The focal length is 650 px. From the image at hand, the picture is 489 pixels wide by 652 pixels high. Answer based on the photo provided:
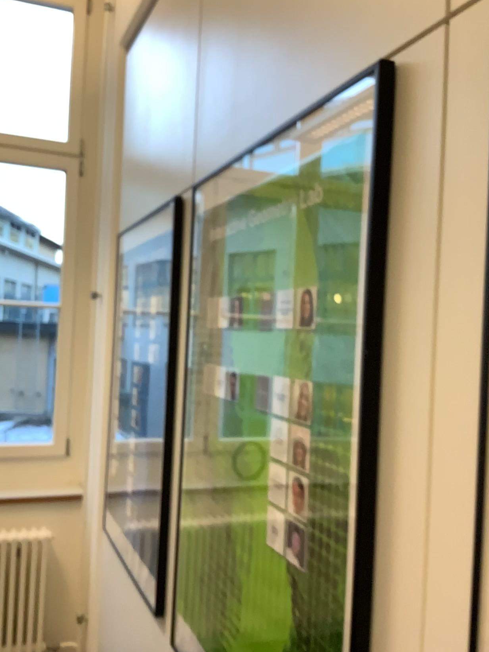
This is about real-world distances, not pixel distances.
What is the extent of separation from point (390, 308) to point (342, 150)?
0.29 metres

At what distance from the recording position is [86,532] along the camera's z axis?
307cm

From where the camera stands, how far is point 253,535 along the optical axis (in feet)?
4.35

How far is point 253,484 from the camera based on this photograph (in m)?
1.33

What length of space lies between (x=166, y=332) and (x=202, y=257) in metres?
0.35

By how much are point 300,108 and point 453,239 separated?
0.53 meters

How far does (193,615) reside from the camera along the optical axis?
5.35 ft

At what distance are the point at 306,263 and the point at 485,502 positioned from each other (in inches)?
22.3

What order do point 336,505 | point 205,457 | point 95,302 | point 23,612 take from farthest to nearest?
1. point 23,612
2. point 95,302
3. point 205,457
4. point 336,505

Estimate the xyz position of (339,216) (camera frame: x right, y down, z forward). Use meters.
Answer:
(0.16, -0.18, 1.07)

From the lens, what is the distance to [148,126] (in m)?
2.36

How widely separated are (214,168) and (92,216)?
1616 millimetres

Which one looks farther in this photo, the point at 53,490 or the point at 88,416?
the point at 53,490

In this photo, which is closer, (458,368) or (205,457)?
(458,368)

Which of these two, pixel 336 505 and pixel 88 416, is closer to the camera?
pixel 336 505

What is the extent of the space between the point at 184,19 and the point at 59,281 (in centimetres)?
185

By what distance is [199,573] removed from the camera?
1613mm

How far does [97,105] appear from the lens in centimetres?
319

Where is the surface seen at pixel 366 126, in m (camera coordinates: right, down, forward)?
(0.19, -0.31, 1.01)

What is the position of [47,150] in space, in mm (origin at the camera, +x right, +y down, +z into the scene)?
(-1059, -943, 3441)

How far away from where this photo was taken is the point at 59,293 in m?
3.54

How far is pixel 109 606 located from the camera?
268 centimetres

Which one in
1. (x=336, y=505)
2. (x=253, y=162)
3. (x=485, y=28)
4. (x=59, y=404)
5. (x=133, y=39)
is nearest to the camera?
(x=485, y=28)
